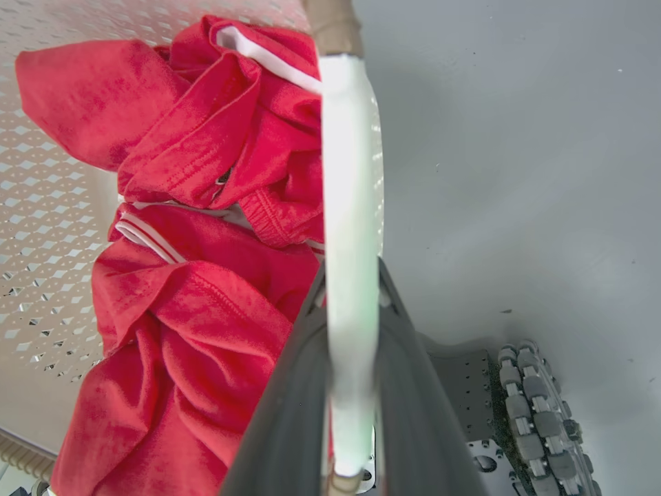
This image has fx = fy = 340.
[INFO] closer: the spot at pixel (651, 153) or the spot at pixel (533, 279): the spot at pixel (651, 153)
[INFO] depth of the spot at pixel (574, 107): 325 mm
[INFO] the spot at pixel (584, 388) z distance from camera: 418 mm
